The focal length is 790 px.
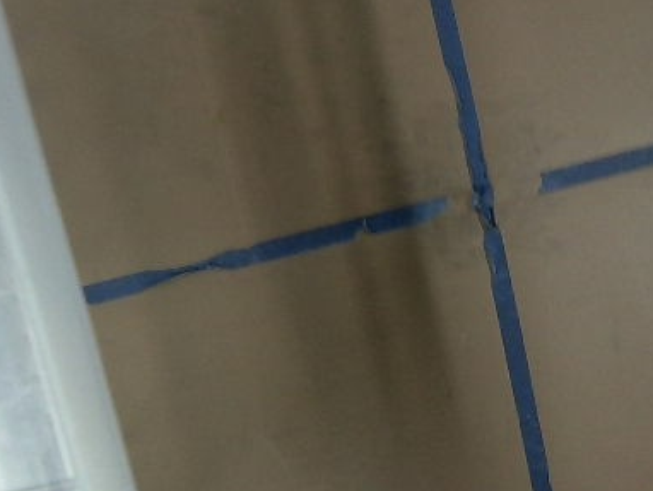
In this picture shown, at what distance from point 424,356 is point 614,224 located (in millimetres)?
112

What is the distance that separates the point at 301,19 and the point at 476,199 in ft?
0.389

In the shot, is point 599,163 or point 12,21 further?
point 599,163

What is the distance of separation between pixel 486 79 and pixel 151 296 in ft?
0.619

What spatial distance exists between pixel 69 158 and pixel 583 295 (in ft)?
0.840

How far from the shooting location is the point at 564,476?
0.411m

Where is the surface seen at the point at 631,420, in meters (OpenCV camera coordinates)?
(0.152, 0.087, 0.410)

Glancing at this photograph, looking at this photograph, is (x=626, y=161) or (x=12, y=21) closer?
(x=12, y=21)

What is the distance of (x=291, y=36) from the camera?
363 millimetres

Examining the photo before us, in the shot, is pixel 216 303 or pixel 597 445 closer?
pixel 216 303

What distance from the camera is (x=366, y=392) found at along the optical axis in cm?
39.2

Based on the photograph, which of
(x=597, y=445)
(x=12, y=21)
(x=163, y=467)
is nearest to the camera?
(x=12, y=21)

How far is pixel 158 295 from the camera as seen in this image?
14.68 inches

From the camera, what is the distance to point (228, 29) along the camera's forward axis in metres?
0.359

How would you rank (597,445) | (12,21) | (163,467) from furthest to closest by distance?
(597,445)
(163,467)
(12,21)

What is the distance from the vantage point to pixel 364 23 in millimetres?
366

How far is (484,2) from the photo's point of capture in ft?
1.220

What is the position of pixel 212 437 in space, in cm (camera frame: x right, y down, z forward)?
(-5.6, 9.4, 38.6)

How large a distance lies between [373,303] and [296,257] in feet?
0.144

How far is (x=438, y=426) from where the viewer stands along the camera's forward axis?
39.9cm

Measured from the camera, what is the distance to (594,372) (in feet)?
1.327

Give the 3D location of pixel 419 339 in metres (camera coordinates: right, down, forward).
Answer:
(0.045, 0.046, 0.391)

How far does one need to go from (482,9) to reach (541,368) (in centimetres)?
17.6
